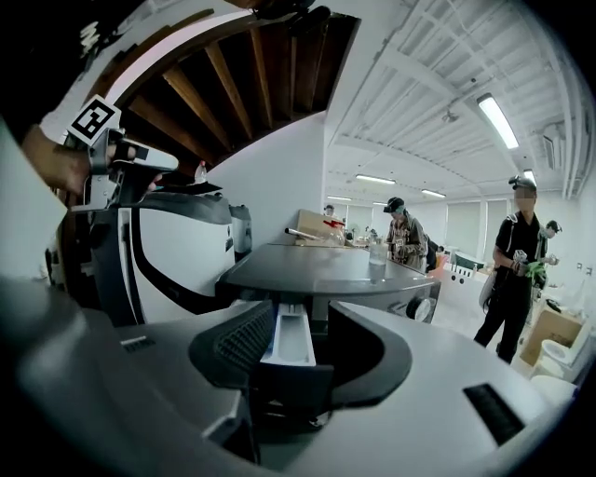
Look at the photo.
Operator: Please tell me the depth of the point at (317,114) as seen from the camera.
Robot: 1.533 meters.
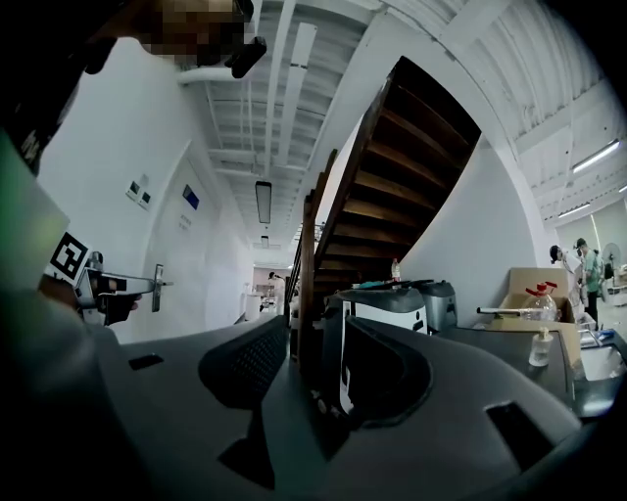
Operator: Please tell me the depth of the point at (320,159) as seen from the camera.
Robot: 1.413 meters.
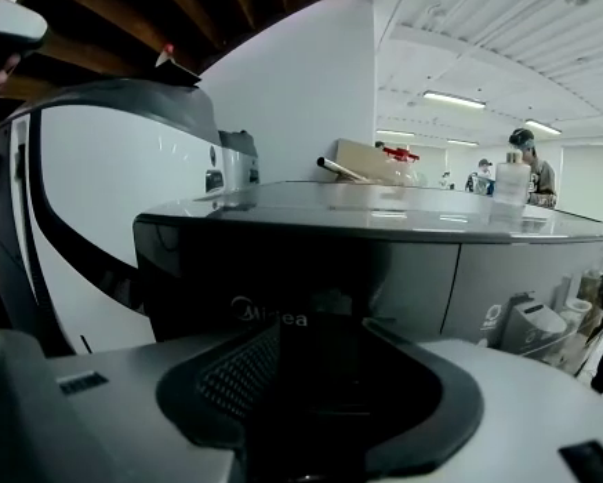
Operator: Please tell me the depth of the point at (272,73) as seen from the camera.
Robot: 1.190 meters.
